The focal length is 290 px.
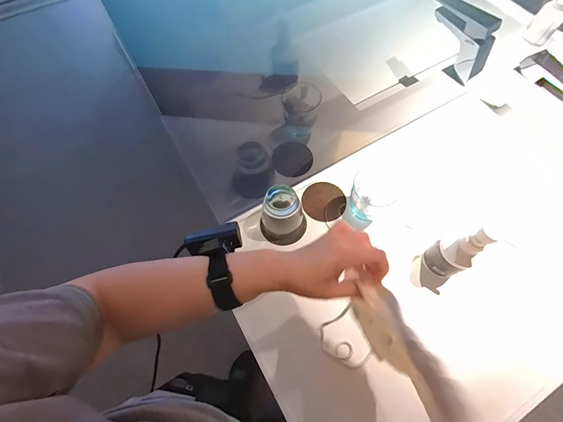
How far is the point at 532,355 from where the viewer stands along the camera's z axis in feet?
1.610

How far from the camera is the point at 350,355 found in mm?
500

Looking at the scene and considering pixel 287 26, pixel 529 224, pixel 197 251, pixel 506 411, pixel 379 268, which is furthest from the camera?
pixel 287 26

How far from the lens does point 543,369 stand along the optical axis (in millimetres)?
483

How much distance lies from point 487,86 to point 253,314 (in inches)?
32.39

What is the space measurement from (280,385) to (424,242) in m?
0.382

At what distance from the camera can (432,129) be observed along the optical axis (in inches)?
27.72

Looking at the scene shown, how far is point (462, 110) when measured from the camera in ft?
2.352

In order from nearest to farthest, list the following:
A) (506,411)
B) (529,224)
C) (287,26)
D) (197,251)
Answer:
(197,251) → (506,411) → (529,224) → (287,26)

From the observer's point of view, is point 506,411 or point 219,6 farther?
point 219,6

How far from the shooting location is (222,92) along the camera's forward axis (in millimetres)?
708

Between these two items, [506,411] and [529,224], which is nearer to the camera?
[506,411]

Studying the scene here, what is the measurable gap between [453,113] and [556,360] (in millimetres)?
544

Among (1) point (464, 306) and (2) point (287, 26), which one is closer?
(1) point (464, 306)

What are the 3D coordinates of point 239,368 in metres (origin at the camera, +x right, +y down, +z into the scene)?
(-0.164, 0.619, 1.135)

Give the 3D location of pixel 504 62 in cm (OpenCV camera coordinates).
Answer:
(61.1, -40.8, 79.4)

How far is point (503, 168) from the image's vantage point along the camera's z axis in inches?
26.59

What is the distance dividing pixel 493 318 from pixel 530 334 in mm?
60

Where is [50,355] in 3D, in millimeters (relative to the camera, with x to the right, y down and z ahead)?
(-177, 111, 222)

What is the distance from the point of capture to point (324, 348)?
20.04 inches

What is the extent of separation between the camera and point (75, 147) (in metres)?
0.381

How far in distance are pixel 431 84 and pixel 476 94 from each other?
117 millimetres

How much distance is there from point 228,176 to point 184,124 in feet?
0.543
